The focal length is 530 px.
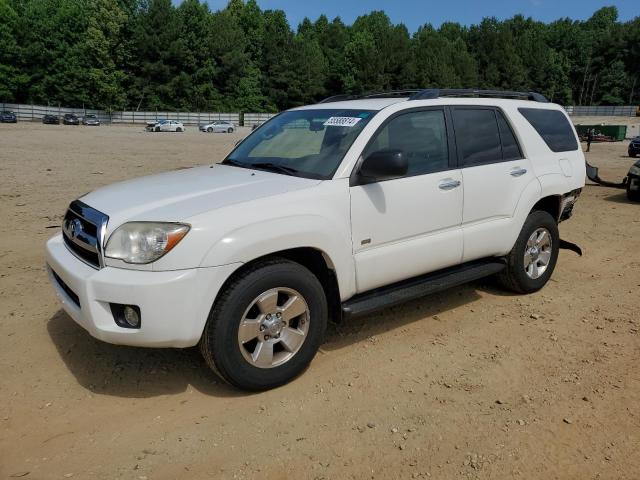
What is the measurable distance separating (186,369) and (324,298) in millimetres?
1094

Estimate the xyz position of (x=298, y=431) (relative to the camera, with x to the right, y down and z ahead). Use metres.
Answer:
(-0.12, 1.08, 3.00)

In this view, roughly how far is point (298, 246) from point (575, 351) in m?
2.29

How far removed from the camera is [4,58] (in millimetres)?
67125

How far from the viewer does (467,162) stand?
14.2ft

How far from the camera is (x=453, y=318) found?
15.1 feet

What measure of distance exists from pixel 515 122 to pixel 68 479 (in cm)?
435

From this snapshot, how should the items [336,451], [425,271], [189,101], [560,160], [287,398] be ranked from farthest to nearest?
[189,101]
[560,160]
[425,271]
[287,398]
[336,451]

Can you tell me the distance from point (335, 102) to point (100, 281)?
2677 mm

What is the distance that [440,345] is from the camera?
13.4 ft

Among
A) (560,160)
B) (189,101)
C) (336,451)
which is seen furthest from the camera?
(189,101)

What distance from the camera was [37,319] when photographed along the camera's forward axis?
173 inches

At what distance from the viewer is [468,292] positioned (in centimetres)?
526

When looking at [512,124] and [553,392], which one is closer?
[553,392]

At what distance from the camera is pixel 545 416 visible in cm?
313

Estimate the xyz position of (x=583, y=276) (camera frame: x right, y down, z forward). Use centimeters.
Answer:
(286, 40, 577)

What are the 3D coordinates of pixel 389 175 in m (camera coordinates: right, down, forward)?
(0.46, -0.42, 3.50)

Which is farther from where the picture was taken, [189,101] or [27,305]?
[189,101]

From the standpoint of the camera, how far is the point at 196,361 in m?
3.79

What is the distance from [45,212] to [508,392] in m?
7.66

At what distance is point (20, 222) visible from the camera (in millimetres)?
7750

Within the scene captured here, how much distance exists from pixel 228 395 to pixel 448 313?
221 centimetres
